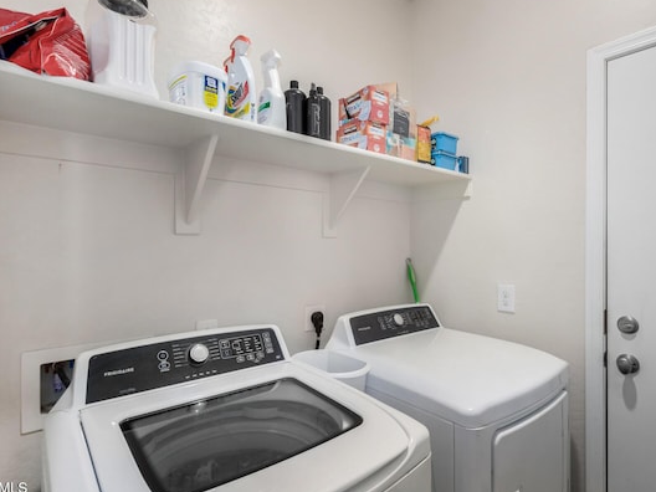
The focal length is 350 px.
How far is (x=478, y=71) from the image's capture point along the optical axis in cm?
181

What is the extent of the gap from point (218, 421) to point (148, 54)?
0.97 metres

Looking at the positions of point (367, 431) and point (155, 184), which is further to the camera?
point (155, 184)

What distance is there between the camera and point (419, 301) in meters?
2.06

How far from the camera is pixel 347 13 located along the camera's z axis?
1857 millimetres

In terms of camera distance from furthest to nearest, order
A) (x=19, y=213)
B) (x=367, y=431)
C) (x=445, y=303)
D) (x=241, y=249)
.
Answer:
1. (x=445, y=303)
2. (x=241, y=249)
3. (x=19, y=213)
4. (x=367, y=431)

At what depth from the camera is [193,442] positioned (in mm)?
791

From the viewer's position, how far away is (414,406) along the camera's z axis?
1040mm

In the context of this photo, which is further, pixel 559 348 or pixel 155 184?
pixel 559 348

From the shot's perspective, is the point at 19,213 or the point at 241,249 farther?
the point at 241,249

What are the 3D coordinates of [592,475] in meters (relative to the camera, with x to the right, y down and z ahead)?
(1.06, 0.92, 1.40)

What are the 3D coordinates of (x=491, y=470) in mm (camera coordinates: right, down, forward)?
(433, 593, 925)

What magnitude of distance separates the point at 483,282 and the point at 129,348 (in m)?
1.55

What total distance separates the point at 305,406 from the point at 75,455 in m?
0.50

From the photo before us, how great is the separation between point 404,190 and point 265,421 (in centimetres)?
154

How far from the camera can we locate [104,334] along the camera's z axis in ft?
3.75

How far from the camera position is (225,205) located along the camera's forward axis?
1397 millimetres

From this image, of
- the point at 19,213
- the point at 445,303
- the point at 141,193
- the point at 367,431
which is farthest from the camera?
the point at 445,303

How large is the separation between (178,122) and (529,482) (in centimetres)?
148

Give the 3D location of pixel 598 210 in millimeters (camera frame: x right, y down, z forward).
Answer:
(1087, -142, 1397)

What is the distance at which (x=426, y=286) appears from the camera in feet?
6.66

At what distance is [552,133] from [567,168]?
0.17 meters

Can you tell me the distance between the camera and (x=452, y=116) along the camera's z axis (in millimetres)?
1920
